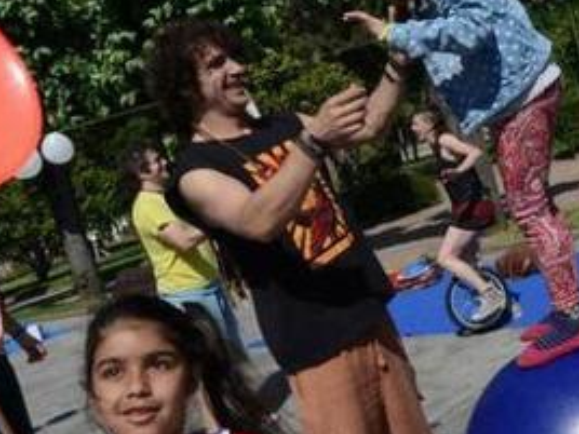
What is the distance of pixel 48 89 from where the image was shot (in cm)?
2116

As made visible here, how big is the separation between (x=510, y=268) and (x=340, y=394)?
7.71 metres

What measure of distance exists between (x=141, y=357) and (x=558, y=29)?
117ft

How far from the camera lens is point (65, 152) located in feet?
43.6

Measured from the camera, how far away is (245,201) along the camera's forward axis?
339cm

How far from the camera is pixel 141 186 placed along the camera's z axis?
7.40 meters

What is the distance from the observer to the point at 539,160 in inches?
161

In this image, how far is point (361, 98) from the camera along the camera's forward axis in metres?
3.18

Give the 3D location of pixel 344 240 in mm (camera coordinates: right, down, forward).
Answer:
(221, 91, 4044)

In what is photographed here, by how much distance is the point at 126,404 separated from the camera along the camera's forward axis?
2.63 m

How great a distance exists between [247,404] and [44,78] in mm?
19087

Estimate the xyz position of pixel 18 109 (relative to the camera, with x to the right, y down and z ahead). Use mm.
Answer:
(-495, -206, 2085)

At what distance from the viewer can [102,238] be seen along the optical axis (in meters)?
52.5

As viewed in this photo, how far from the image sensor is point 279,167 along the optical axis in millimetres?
3466

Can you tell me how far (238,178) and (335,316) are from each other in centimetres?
73

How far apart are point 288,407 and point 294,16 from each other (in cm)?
2422

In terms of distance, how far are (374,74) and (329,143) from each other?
75.1ft

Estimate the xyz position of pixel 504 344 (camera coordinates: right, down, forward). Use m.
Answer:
(1.92, 1.15, 9.11)
